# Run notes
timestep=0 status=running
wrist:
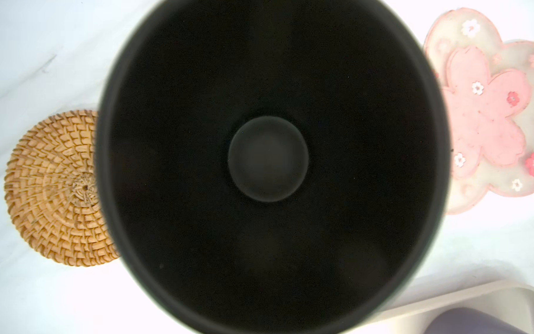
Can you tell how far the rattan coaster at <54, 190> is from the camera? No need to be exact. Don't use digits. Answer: six inches
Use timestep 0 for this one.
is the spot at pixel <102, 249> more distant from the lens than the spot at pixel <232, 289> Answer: yes
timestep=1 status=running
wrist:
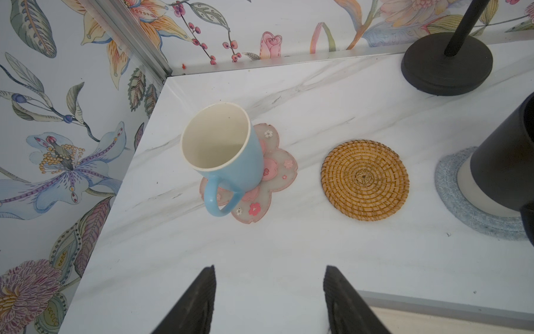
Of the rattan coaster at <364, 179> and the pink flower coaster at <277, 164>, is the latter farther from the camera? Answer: yes
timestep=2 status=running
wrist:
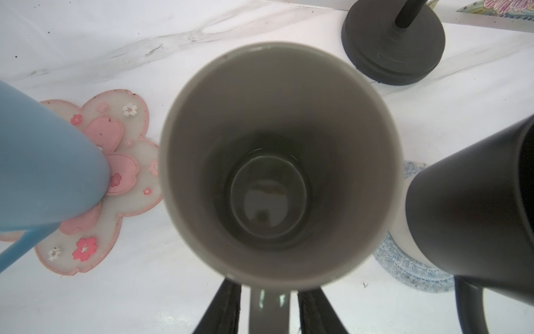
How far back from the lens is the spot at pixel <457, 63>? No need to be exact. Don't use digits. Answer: nine inches
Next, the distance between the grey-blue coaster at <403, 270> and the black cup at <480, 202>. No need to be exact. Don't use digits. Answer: four inches
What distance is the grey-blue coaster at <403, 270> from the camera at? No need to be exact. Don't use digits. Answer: seven inches
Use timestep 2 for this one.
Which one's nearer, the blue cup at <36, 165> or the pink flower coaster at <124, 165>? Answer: the blue cup
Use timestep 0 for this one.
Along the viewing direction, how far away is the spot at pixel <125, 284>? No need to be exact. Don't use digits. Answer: six inches
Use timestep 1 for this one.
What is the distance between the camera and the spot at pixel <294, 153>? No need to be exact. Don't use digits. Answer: twelve inches
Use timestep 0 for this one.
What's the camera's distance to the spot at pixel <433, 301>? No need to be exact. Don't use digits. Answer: six inches
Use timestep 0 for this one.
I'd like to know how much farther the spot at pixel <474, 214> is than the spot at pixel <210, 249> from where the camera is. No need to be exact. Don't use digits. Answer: four inches
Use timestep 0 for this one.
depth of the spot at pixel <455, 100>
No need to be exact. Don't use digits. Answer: six inches
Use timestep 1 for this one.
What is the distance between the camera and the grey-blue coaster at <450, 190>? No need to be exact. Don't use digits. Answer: nine inches
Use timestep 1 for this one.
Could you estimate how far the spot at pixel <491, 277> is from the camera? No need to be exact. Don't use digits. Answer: eight inches
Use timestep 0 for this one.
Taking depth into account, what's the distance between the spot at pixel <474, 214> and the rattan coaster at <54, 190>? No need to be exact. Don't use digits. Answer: thirteen inches
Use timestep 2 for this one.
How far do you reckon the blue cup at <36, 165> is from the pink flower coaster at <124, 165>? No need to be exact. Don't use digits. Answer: three inches
